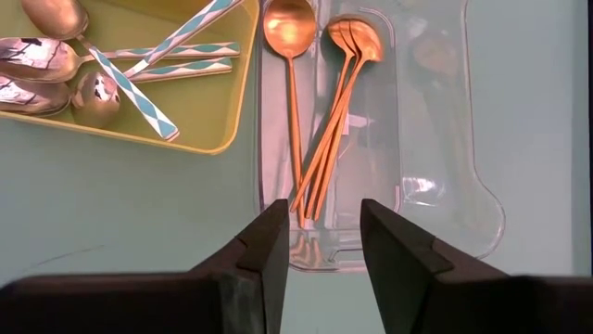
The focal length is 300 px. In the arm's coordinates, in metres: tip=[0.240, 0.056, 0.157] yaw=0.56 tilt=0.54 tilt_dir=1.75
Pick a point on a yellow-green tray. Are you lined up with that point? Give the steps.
Yellow-green tray: pixel (222, 125)
Where the gripper would land: (266, 213)
Offset right in the image: about -0.039 m
Offset up in the image: about 0.075 m
Image right, in the arm's axes = (cos(yaw), sin(yaw)) = (cos(0.56), sin(0.56)) = (0.847, 0.531)
Image up, in the arm's axes = (-sin(yaw), cos(yaw)) = (-0.531, 0.847)
Move = offset right * image right + offset up * image up = -0.039 * (0.847, 0.531) + 0.075 * (-0.531, 0.847) = (-0.073, 0.043) m
New position = tip + move = (0.240, 0.056) + (-0.073, 0.043) = (0.167, 0.099) m
Distance to move = sqrt((-0.073)^2 + 0.043^2) = 0.085 m
Lined up (within 0.02 m)? 0.085 >= 0.02, so no
